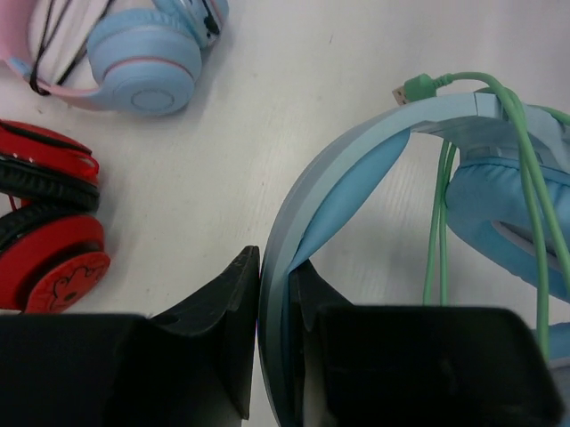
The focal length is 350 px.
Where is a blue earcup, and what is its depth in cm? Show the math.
Position in the image: (145, 60)
Edge pixels: (90, 61), (200, 61)
Size in the image = 200 - 90 = 110 px
Actual size: about 8.1 cm
Distance = focal length * actual size / size in the image = 350 * 8.1 / 110 = 25.8 cm
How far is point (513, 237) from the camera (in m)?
0.165
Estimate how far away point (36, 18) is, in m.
0.318
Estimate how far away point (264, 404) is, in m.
0.290
